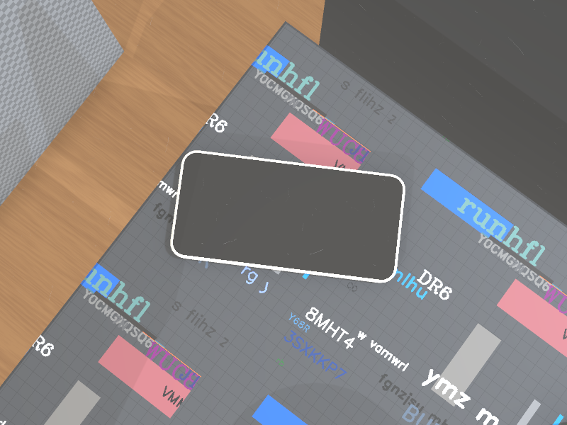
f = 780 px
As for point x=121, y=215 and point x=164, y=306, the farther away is point x=121, y=215.
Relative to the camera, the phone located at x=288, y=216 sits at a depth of 540 mm.
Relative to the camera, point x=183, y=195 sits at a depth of 541 mm.
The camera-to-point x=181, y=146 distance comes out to 1297 mm.
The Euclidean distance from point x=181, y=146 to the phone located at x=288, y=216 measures 785 mm.
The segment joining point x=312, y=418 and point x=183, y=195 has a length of 178 mm.
